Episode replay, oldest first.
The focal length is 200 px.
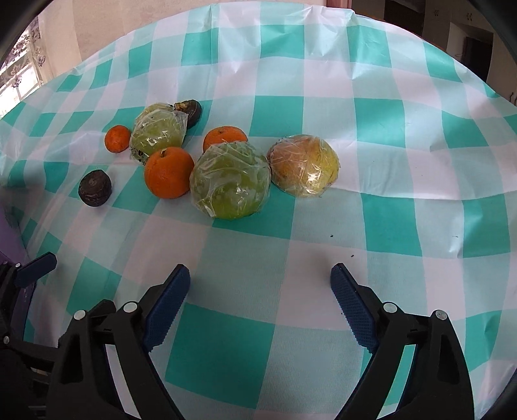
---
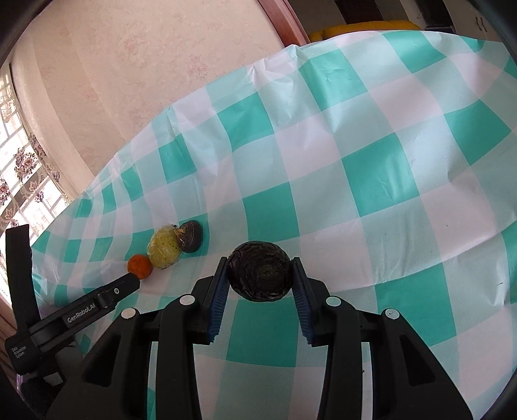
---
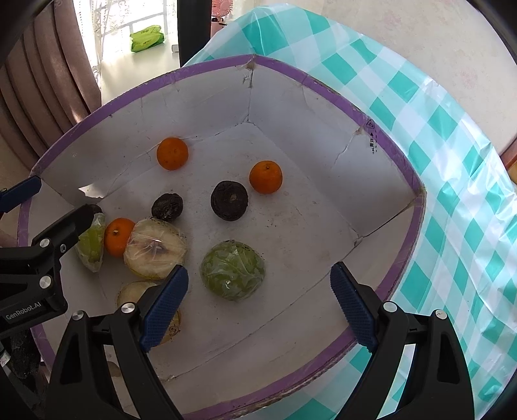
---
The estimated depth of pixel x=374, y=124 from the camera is 147 mm.
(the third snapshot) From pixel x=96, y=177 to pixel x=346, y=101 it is 297 mm.
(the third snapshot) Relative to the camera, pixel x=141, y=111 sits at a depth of 172 mm.
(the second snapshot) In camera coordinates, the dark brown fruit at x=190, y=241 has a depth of 228 mm.
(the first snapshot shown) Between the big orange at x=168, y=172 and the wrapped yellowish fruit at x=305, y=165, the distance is 104 mm.
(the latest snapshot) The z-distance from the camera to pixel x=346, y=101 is 159 mm.
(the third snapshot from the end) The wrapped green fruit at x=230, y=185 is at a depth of 120 mm.
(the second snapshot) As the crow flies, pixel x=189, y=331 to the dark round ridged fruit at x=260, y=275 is 53 mm.
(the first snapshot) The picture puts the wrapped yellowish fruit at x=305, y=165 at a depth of 142 mm.
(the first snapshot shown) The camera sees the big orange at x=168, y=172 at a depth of 138 mm.
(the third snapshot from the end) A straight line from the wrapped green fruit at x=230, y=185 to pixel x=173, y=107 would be 188 mm long.
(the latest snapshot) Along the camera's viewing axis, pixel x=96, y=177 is 186 mm out.
